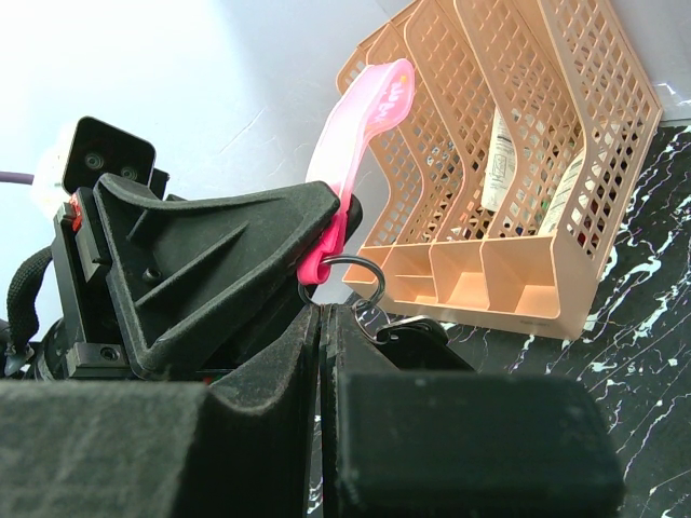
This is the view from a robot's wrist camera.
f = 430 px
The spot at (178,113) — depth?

25.3 in

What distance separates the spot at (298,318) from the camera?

4.9 in

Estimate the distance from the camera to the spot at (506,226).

19.1 in

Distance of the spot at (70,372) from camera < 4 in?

no

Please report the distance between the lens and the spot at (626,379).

14.0 in

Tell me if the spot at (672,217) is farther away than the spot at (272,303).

yes

